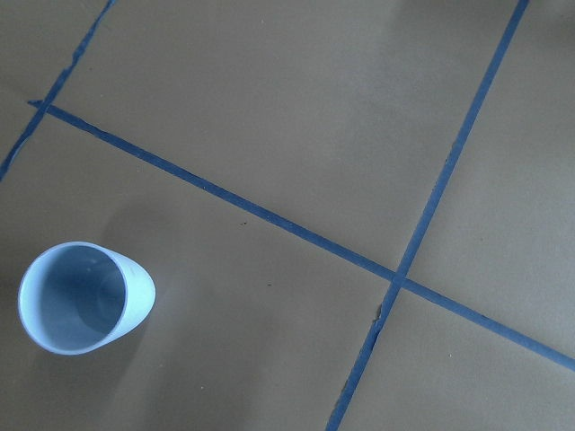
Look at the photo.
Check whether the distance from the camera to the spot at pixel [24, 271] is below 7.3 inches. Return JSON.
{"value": false}

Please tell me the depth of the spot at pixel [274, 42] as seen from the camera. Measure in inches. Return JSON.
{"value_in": 17.5}

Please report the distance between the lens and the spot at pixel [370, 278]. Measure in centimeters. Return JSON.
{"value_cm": 40.2}

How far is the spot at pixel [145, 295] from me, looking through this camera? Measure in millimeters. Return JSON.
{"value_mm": 348}

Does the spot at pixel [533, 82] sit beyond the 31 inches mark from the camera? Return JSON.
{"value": false}

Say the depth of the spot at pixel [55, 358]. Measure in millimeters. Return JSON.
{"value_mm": 386}

